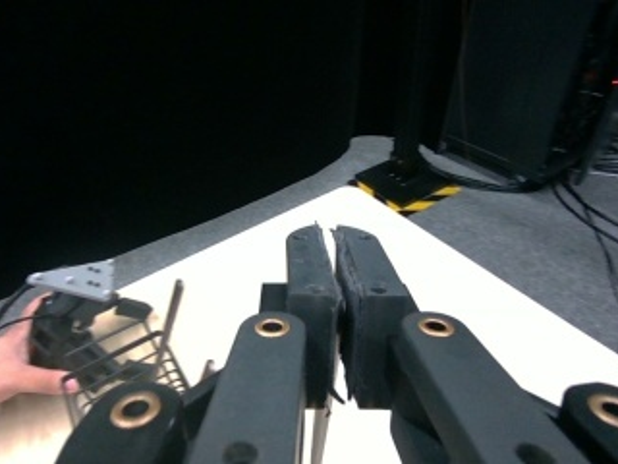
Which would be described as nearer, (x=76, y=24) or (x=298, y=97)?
(x=76, y=24)

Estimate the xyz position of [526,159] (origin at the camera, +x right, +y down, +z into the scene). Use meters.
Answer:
(0.839, -0.280, 1.656)

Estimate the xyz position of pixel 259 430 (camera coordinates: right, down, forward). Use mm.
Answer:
(-6, 23, 49)

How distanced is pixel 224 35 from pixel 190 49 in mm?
110

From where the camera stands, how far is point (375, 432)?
1.314 ft

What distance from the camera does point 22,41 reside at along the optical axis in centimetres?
85.2

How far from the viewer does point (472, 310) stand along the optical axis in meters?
0.51

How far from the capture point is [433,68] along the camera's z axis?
1629mm

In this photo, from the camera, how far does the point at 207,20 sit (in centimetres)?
108.6

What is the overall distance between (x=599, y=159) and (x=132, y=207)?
6.390 ft

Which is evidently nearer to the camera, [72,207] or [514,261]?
[72,207]

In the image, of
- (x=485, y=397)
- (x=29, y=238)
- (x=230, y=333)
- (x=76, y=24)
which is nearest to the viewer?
(x=485, y=397)

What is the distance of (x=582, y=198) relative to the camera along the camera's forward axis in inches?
66.12

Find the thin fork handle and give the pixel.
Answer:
(321,428)

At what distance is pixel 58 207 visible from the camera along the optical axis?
3.527ft

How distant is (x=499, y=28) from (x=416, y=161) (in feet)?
1.80

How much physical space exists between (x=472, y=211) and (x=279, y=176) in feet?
2.50

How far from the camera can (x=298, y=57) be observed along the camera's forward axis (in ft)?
4.39
